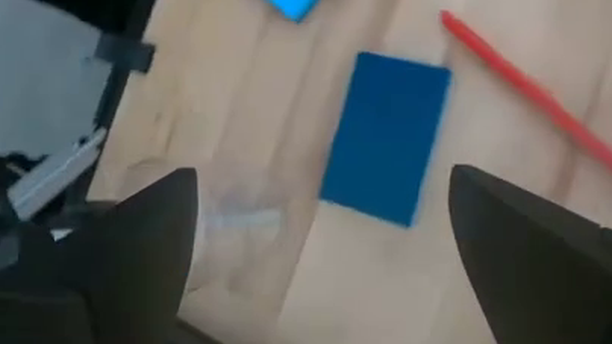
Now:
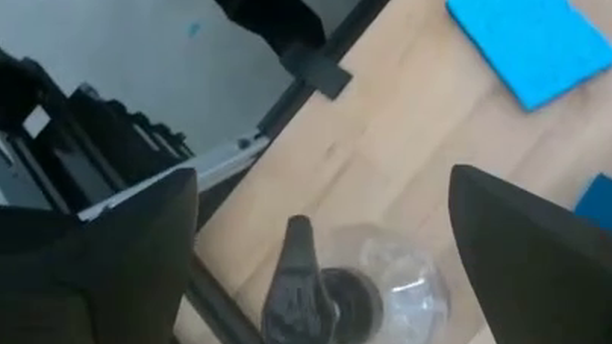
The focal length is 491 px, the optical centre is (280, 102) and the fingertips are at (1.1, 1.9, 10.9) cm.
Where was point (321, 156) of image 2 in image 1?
[153, 125]
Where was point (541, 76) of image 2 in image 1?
out of view
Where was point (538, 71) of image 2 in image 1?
out of view
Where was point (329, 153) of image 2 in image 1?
[158, 119]
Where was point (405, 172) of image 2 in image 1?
[222, 109]
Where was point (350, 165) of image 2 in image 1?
[178, 122]
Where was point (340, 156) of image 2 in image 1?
[167, 118]
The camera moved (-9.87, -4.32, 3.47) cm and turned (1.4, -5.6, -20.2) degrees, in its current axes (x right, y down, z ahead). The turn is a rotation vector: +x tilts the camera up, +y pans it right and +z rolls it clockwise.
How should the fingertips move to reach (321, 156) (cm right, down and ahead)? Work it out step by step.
Same point in image 1: (153, 125)
Lens distortion: small
Corrected for the turn = (153, 125) rotated by (-1.4, 5.6, 20.2) degrees = (200, 100)
Parallax in x = 200 - 321 = -121 px
Pixels from centre = 200 - 280 = -80 px
Depth = (focal length * move right - pixels from centre * move ahead) / parallax = (491 * (-9.87) - (-80) * 3.47) / (-121) = (-4846.17 - (-277.6)) / (-121) = -4568.57 / (-121) = 37.8 cm
Right of the camera = (x - centre x) * depth / focal length = (321 - 280) * 37.8 / 491 = 3.2 cm
Down from the camera = (y - centre y) * depth / focal length = (156 - 102) * 37.8 / 491 = 4.2 cm
Offset = (right, down, depth) - fingertips = (3.2, 4.2, 37.8) - (1.1, 1.9, 10.9) = (2.1, 2.3, 26.9) cm
Between the fingers? no
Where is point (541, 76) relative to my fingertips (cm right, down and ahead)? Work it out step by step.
Same point in image 1: out of view, so can't triangulate
Depth by eye: about 31.7 cm
Right of the camera: about 17.0 cm
Down from the camera: about -1.7 cm
Offset = (right, down, depth) - fingertips = (17.0, -1.7, 31.7) - (1.1, 1.9, 10.9) = (15.9, -3.6, 20.8) cm
Between the fingers? no
